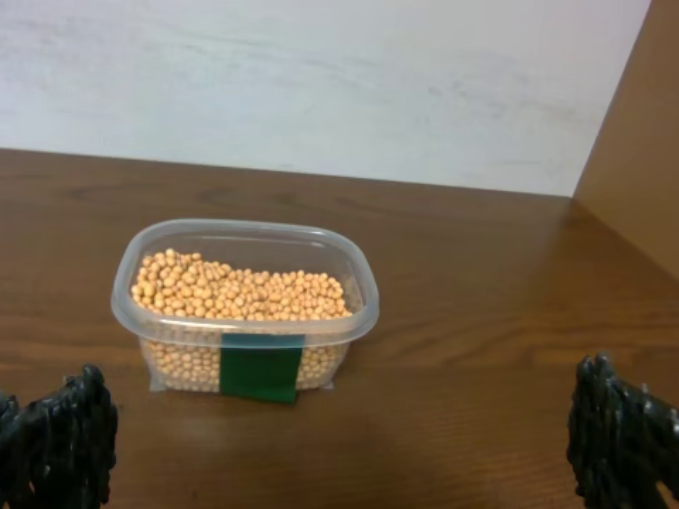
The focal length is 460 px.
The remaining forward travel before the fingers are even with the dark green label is 15.0 cm.
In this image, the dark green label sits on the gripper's left.
